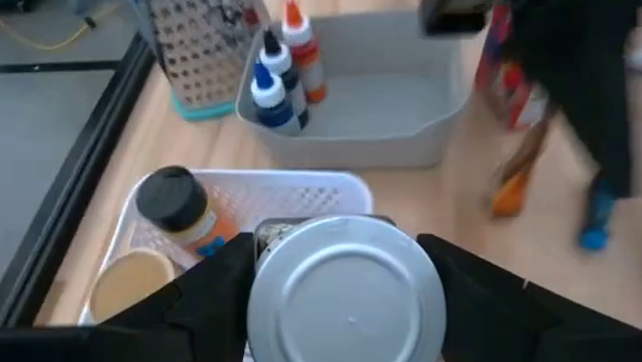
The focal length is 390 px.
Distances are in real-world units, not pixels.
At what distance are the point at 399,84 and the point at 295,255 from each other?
385mm

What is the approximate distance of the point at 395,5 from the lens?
0.51 meters

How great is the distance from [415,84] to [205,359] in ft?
1.34

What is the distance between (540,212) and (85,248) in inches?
17.23

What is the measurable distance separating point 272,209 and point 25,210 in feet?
5.63

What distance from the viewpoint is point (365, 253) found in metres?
0.08

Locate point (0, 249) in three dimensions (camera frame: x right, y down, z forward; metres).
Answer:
(-1.282, 0.275, 1.475)

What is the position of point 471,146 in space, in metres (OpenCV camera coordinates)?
(0.145, -0.033, 0.382)

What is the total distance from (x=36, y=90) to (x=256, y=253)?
2448mm

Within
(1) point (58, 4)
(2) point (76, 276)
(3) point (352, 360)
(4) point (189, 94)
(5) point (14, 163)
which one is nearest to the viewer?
(3) point (352, 360)

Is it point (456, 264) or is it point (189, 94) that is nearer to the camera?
point (456, 264)

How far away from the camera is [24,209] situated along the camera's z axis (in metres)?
1.56

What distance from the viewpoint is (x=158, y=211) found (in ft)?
0.86

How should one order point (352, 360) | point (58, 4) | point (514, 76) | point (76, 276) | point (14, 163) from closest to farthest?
point (352, 360) < point (514, 76) < point (76, 276) < point (14, 163) < point (58, 4)

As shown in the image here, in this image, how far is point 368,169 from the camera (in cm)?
38.6

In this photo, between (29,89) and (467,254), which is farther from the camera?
(29,89)

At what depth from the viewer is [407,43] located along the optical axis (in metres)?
0.41

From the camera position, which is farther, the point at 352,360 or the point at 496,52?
the point at 496,52

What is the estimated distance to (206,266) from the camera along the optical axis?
8.1cm

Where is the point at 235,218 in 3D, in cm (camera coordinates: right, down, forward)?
(-7.8, 3.4, 35.1)

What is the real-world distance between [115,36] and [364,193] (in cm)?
230.8

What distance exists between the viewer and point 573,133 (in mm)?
163

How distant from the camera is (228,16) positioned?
382 mm
